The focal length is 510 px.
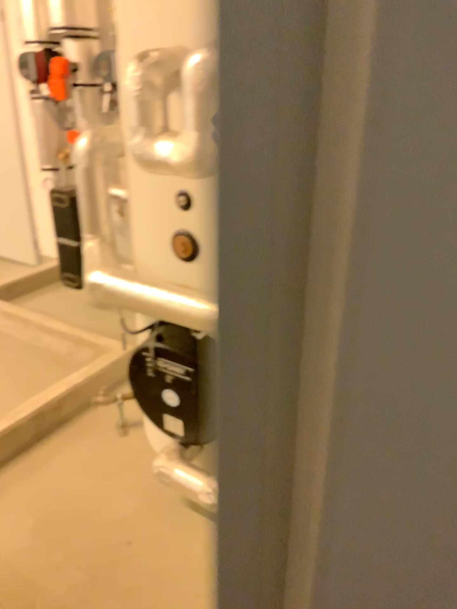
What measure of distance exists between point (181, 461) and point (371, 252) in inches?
68.1

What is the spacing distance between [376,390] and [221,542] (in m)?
0.10

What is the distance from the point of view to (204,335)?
1.58 m

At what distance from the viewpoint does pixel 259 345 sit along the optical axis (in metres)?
0.17

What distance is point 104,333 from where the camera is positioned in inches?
114

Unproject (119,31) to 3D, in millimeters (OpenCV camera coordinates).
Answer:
(-328, -808, 1555)

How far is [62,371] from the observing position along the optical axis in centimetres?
259

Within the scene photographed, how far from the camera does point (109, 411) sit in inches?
89.4

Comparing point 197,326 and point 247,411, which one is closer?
point 247,411

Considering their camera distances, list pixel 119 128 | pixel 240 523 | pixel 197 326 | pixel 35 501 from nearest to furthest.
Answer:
pixel 240 523 < pixel 197 326 < pixel 119 128 < pixel 35 501

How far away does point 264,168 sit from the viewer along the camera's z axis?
135 millimetres

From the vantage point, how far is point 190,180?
148 centimetres

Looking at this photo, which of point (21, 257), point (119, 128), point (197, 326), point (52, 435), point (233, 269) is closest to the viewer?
point (233, 269)

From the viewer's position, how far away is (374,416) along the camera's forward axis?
132 millimetres

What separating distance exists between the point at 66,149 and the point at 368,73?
301 cm

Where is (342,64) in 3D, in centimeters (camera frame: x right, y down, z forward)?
(3, -5, 12)

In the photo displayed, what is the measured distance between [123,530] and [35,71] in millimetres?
2504

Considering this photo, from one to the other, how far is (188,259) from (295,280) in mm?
1414

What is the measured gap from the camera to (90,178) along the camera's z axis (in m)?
1.74

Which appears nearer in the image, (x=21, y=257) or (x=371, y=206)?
(x=371, y=206)

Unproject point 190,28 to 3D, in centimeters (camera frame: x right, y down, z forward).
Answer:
(-9, -69, 131)

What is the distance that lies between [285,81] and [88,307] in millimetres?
3239

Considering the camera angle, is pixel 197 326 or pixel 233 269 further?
pixel 197 326
